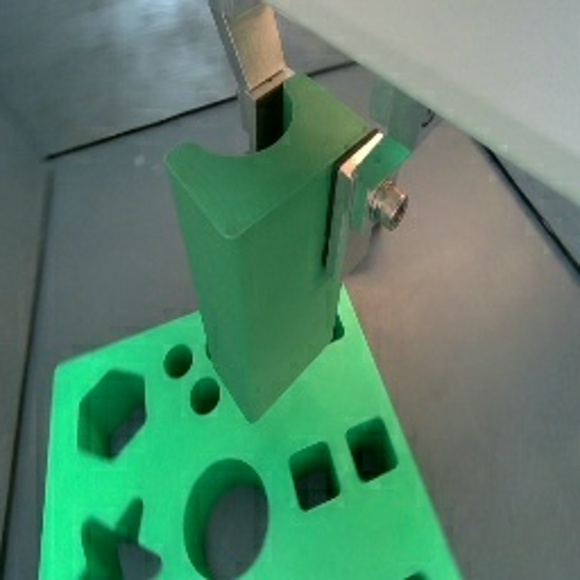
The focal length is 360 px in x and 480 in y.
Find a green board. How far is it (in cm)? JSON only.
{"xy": [372, 515], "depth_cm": 21.1}
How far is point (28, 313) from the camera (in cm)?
35.1
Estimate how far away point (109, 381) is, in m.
0.27
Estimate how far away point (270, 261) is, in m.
0.13
